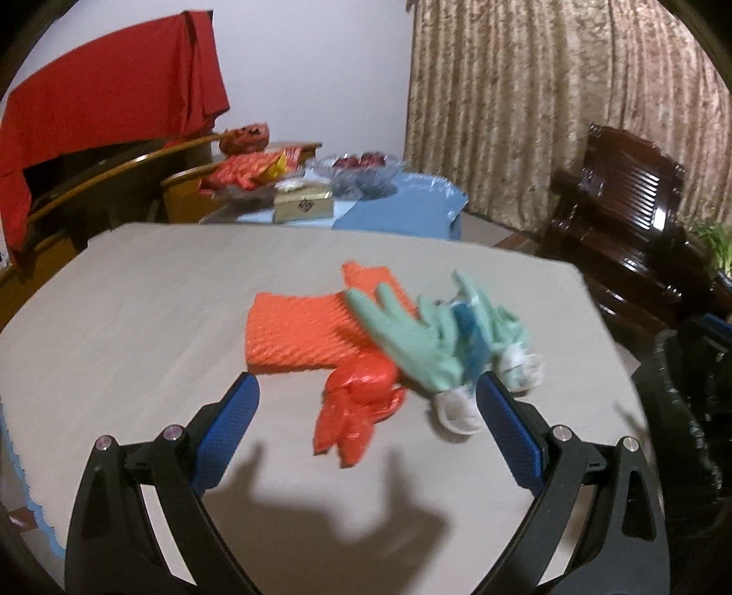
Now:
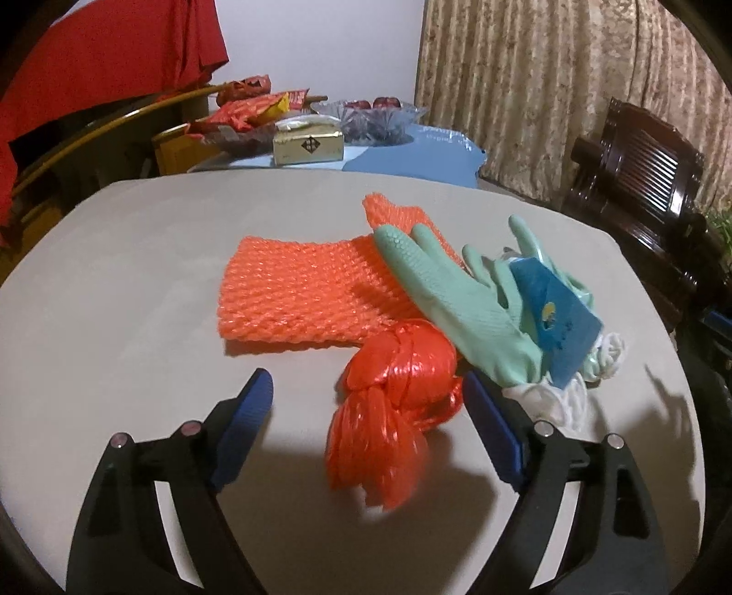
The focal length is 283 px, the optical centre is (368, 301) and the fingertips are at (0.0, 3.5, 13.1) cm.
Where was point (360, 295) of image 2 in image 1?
[339, 334]
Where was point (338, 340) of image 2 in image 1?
[324, 364]
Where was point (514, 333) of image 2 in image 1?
[437, 357]
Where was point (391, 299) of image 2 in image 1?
[360, 336]
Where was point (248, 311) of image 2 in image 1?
[264, 344]
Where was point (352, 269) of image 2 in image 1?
[335, 316]
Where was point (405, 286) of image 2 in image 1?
[365, 329]
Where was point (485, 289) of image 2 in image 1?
[424, 328]
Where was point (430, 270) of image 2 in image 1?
[383, 319]
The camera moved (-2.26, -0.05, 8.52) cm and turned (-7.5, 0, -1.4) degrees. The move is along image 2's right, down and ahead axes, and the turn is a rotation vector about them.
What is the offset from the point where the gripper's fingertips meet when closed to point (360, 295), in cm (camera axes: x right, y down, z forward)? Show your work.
In image 1: (339, 334)
Lens distortion: small
Corrected for the turn = (339, 334) rotated by (7.5, 0, 1.4) degrees = (339, 296)
Parallax in x = 339 - 360 = -21 px
Pixels from centre = 339 - 368 = -29 px
Depth = (focal length · move right - pixels from centre · move ahead) / parallax = (283 · (-2.26) - (-29) · 8.52) / (-21) = (-639.58 - (-247.08)) / (-21) = -392.5 / (-21) = 18.7 cm
Right of the camera = (x - centre x) · depth / focal length = (360 - 368) · 18.7 / 283 = -0.5 cm
Down from the camera = (y - centre y) · depth / focal length = (295 - 301) · 18.7 / 283 = -0.4 cm
From the fingertips = (right, down, depth) - fingertips = (-0.5, -0.4, 18.7) - (0.0, 3.5, 13.1) = (-0.5, -3.9, 5.6) cm
Would closing now pinch that exact spot? no
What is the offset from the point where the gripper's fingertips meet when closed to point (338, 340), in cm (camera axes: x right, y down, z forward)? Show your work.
In image 1: (324, 364)
Lens distortion: too large to triangulate
Depth ≈ 17.0 cm
Right of the camera = (x - centre x) · depth / focal length = (338 - 368) · 17.0 / 283 = -1.8 cm
Down from the camera = (y - centre y) · depth / focal length = (340 - 301) · 17.0 / 283 = 2.3 cm
From the fingertips = (right, down, depth) - fingertips = (-1.8, 2.3, 17.0) - (0.0, 3.5, 13.1) = (-1.8, -1.2, 3.9) cm
Would closing now pinch that exact spot? no
